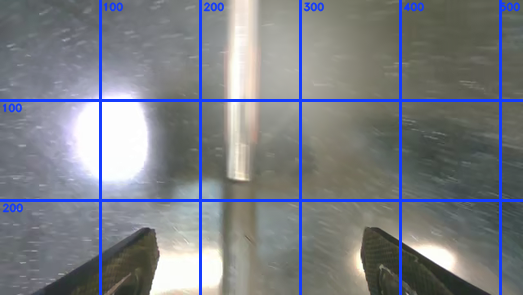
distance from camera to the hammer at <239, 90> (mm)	98
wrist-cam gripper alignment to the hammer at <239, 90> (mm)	left: 8, then up: 47
